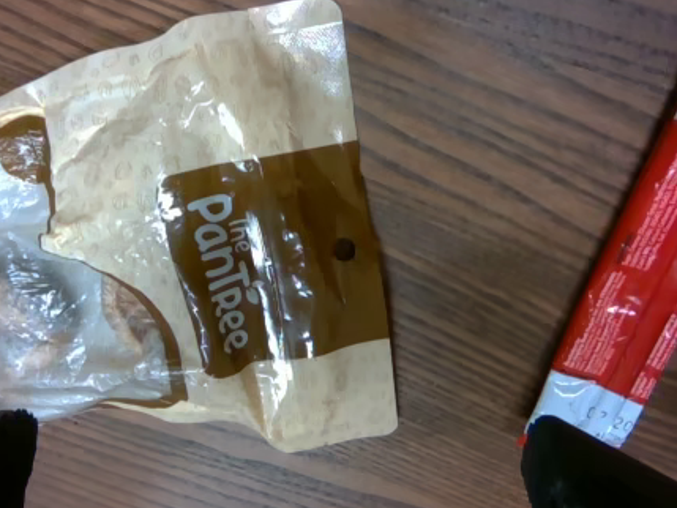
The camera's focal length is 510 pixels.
* **point (73, 51) or point (101, 505) in front:** point (73, 51)
* **nearer to lens (point (187, 171) / point (171, 480)):** point (187, 171)
* **range to point (218, 425) (centimetres):** 21.0
* **depth to point (400, 280) (centimetres):** 18.0
* **3D distance between point (187, 171) and point (171, 480) (centimetres):** 14.9
* **distance from camera to point (218, 95) (centimetres):** 15.0
